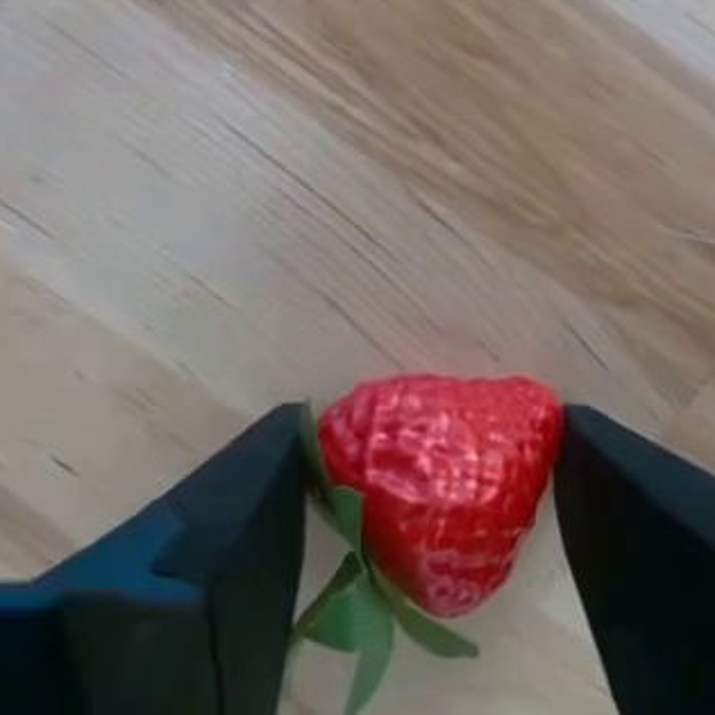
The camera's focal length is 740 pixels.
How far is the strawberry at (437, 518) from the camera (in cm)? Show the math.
Real size ≈ 3.1 cm
Endpoints: (435, 613), (441, 377)
Size in the image = √((441 − 435)² + (613 − 377)²) = 236 px
Depth = focal length × real size / size in the image = 740 × 3.1 / 236 = 9.7 cm
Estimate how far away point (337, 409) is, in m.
0.10
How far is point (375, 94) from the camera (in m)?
0.10
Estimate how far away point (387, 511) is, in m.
0.09
